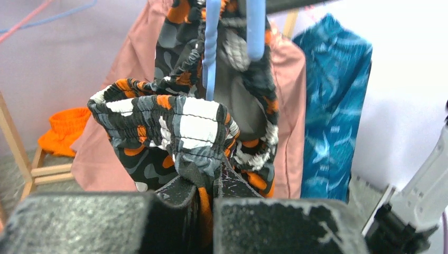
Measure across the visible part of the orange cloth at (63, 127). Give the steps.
Real size ≈ 13.0 cm
Edge pixels: (53, 154), (71, 109)
Apparent size = √((71 − 53)² + (154 − 109)²) = 48 px
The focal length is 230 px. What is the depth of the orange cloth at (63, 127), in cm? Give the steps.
Distance = focal length × real size / apparent size = 230 × 13.0 / 48 = 62.3 cm
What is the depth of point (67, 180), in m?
0.537
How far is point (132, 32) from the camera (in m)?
0.528
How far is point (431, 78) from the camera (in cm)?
58.2
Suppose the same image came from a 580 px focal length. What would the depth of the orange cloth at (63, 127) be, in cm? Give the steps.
Distance = focal length × real size / apparent size = 580 × 13.0 / 48 = 157.1 cm
